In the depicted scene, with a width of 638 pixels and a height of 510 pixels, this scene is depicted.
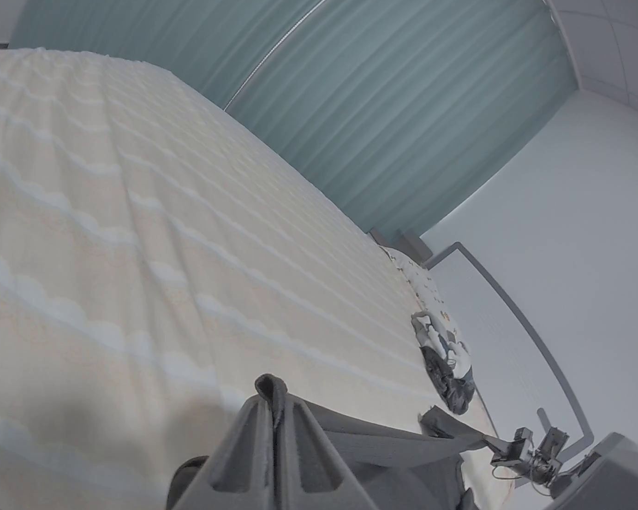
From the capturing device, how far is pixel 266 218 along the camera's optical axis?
1.369ft

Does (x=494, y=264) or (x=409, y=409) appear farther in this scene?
(x=494, y=264)

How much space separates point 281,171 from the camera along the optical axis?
82.3cm

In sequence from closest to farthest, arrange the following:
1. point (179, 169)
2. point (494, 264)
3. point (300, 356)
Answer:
point (300, 356), point (179, 169), point (494, 264)

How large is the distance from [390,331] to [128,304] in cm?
54.9

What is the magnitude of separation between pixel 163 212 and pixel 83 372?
17.2 centimetres

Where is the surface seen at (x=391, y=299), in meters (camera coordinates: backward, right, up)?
(-0.799, 0.248, -0.146)

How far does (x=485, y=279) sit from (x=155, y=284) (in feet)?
6.174

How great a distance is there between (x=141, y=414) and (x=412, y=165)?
1.945 m

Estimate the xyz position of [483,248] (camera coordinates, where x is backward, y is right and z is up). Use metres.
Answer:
(-1.672, 1.248, 0.065)

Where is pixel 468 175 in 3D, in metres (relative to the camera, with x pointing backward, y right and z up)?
(-1.840, 1.259, 0.665)

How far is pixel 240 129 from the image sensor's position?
0.849 metres

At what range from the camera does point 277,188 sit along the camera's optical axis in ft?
2.019

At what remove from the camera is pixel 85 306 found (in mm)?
100

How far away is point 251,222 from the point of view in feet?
1.179

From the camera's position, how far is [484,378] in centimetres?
121.8

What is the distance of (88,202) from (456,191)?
2295 mm

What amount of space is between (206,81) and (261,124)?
40.5 cm

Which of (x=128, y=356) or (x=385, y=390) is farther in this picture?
(x=385, y=390)

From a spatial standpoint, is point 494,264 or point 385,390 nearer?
point 385,390

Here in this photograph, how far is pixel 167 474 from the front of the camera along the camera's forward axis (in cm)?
7.9

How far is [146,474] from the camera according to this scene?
7.1 centimetres

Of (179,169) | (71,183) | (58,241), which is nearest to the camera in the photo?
(58,241)
